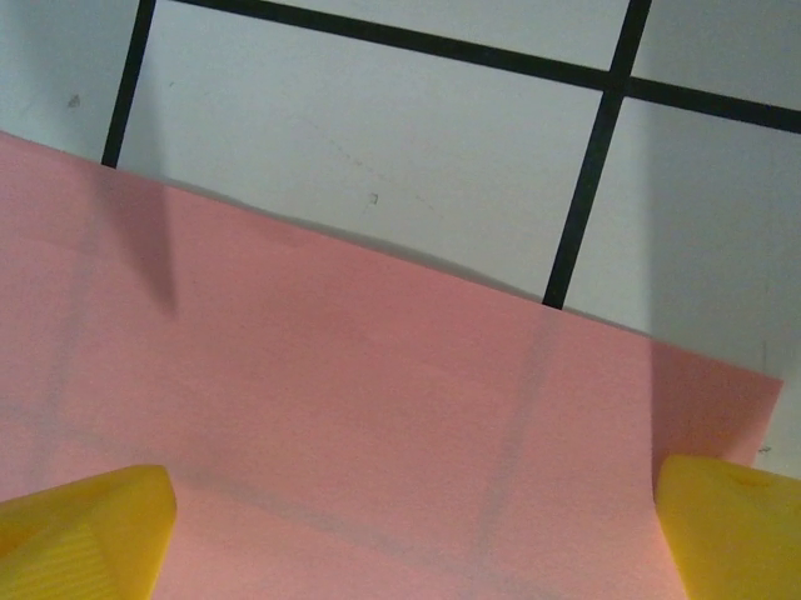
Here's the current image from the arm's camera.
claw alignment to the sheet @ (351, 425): 0.012 m left, 0.004 m up.
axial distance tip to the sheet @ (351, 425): 0.012 m.
